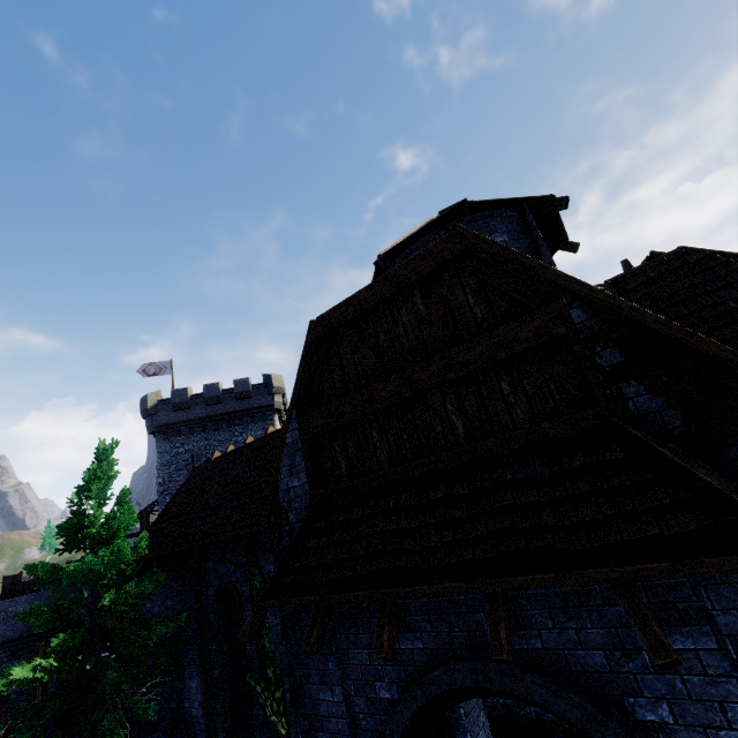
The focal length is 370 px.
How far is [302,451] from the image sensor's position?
629 centimetres

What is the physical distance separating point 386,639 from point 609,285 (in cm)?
782

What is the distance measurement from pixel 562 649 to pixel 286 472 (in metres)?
4.45

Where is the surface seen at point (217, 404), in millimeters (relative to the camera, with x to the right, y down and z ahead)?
(-13060, 3029, 31781)

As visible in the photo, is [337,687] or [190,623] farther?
[190,623]

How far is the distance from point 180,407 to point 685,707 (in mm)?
33374

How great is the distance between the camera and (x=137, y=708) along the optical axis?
29.5 feet

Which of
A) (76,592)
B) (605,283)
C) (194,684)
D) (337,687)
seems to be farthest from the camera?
(76,592)

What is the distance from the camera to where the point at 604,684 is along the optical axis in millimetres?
3529

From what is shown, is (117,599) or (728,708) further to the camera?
(117,599)

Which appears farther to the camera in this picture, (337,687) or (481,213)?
(481,213)

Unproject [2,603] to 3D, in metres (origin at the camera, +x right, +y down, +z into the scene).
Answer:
(-26.00, 16.66, 26.20)

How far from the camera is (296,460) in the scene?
6.32m

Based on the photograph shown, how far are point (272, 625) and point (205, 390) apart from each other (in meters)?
25.0

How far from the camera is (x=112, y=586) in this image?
11664 millimetres

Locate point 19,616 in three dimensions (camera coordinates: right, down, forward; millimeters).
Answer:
(-9721, 6871, 10250)

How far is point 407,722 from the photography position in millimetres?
4328

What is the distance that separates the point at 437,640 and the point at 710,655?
104 inches

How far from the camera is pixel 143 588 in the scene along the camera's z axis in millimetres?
10555

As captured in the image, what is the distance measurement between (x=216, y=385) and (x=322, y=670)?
29.4 metres

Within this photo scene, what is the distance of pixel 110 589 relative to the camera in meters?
11.2

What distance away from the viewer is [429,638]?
4.58 metres

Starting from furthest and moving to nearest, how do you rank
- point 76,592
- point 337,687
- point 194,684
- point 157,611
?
point 76,592 → point 157,611 → point 194,684 → point 337,687
